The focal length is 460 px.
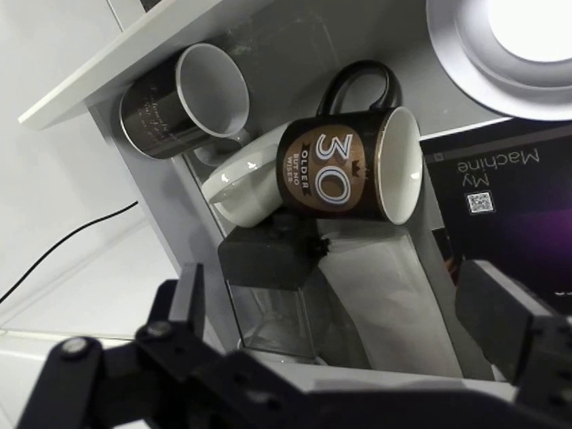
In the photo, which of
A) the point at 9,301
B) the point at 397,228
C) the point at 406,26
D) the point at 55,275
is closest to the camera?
the point at 406,26

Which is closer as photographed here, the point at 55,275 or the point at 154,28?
the point at 154,28

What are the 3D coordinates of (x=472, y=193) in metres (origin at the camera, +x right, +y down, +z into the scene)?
(0.150, -0.017, 0.396)

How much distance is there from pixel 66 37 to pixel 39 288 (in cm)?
63.6

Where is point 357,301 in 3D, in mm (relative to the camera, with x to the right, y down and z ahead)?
(72, 89, 484)

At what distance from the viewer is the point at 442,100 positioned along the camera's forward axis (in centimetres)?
37.6

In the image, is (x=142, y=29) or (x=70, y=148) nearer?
(x=142, y=29)

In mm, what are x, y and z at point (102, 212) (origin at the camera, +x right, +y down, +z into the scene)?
(-466, -5, 1139)

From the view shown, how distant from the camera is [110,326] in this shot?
60.7cm

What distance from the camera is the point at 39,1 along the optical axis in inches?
43.22

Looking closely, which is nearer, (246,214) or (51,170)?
(246,214)

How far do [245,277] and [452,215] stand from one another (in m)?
0.202

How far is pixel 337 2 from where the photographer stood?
1.253ft

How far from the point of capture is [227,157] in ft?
1.672

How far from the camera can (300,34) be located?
409 mm

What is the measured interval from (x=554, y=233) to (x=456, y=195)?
0.074m

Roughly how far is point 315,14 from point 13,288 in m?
0.885

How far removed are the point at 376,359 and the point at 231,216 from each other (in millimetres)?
231

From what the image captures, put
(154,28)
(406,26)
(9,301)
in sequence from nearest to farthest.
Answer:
(154,28), (406,26), (9,301)

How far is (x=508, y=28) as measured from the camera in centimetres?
29.2

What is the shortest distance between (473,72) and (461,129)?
0.144 ft

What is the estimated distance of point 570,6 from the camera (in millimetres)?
274

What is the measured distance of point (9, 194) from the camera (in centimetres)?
98.0
